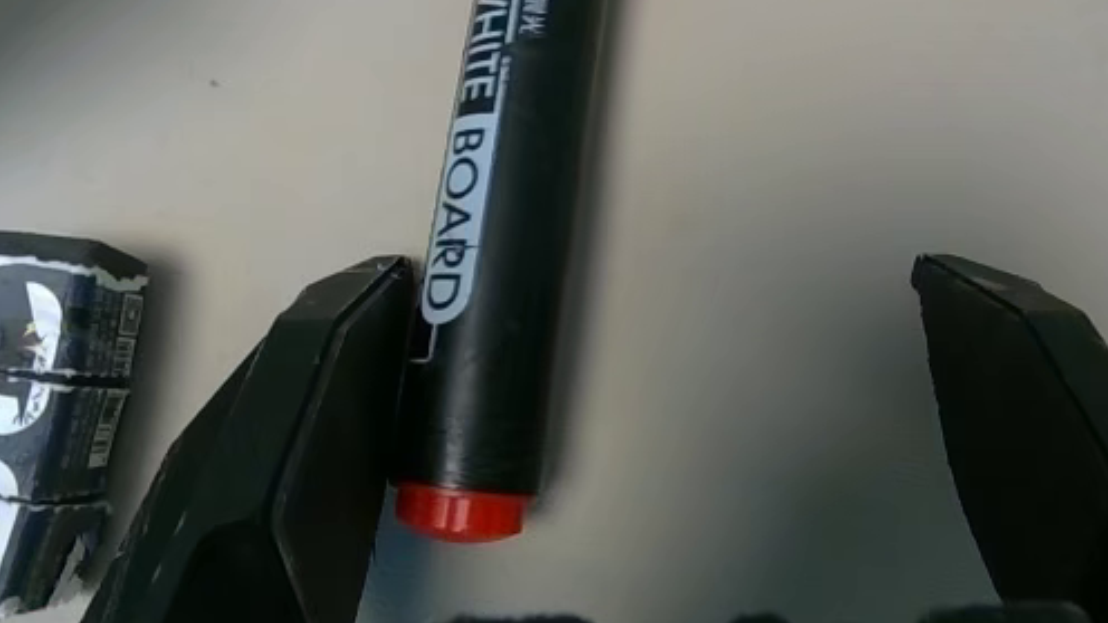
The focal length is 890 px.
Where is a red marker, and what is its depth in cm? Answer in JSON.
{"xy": [508, 181], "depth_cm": 10.5}
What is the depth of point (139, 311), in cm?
11.2
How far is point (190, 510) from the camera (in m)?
0.073
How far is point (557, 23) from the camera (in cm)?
11.0
